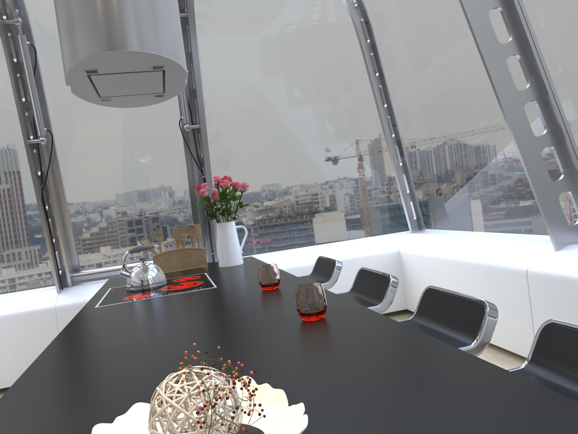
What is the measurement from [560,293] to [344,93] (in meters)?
2.71

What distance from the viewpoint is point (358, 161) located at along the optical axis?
4.98m

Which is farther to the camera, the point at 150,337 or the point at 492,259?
the point at 492,259

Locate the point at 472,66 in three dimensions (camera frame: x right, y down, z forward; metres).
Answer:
(1.30, -1.06, 3.54)

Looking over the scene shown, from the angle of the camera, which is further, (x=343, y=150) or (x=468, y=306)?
(x=343, y=150)

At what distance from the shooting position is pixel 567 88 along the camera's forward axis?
287 cm

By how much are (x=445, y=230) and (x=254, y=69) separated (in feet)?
7.80

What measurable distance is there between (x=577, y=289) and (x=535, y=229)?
3.51 ft

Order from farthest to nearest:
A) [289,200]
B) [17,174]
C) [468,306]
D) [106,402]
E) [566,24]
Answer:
[289,200] > [17,174] > [566,24] > [468,306] > [106,402]

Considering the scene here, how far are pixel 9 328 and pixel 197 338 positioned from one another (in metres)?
3.20

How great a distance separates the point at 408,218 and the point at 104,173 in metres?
2.93

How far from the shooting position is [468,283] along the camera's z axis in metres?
3.67

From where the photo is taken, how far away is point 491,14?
3.17m

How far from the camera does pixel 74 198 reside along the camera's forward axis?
4.36m

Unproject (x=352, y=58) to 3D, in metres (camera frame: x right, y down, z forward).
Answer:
(0.59, -1.48, 4.67)

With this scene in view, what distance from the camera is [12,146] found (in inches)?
162

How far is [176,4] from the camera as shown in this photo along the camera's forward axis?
2.51 metres

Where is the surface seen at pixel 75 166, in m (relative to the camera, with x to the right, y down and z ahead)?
(-1.83, -0.43, 4.29)

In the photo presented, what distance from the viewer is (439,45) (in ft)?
12.4

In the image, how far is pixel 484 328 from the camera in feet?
4.76

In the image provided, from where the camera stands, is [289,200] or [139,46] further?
[289,200]

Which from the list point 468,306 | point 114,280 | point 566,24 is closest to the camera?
point 468,306

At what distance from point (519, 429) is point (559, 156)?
2.77 meters
